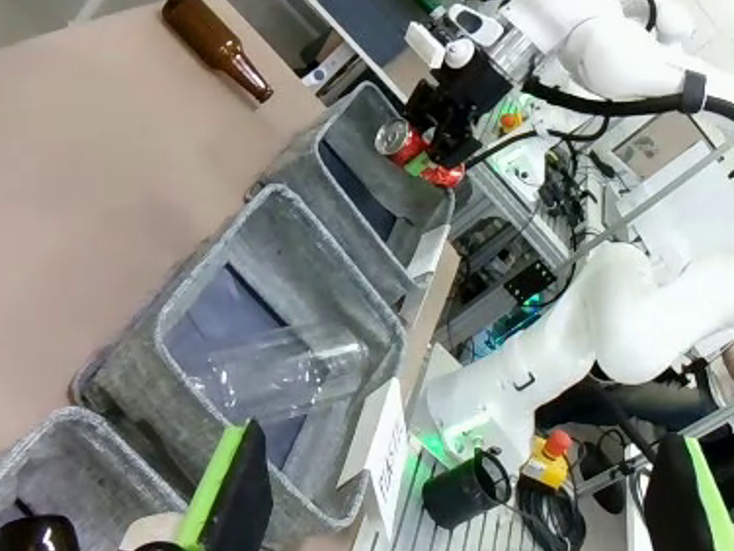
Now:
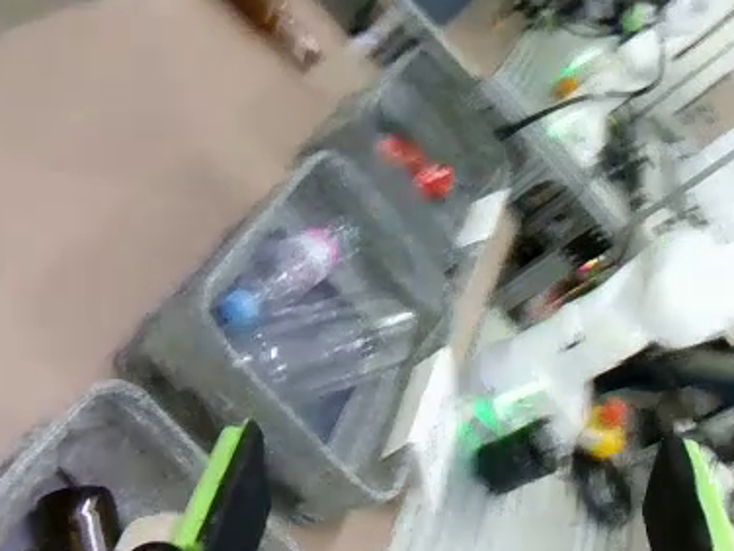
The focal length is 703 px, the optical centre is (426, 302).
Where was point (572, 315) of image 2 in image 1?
[516, 348]
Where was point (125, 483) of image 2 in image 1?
[84, 513]
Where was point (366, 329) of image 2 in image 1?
[316, 359]
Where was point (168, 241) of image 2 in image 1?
[121, 273]
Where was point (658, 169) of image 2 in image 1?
[600, 202]
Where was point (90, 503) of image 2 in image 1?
[51, 531]
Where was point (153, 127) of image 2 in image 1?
[105, 161]
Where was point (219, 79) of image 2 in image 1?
[169, 114]
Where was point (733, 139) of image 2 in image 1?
[673, 172]
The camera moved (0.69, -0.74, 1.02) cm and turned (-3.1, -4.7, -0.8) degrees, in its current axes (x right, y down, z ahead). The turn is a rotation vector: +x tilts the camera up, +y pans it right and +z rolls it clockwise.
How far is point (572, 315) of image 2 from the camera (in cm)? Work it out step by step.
In image 1: (516, 348)
Lens distortion: small
Without the rotation = (516, 348) rotated by (3.1, 4.7, 0.8) degrees = (575, 312)
Shift in x = 575 - 572 = 3 px, too small to triangulate
Estimated depth ≈ 97.8 cm
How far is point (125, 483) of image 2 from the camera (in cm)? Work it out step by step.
In image 1: (84, 513)
Lens distortion: too large to triangulate
Estimated depth ≈ 42.9 cm
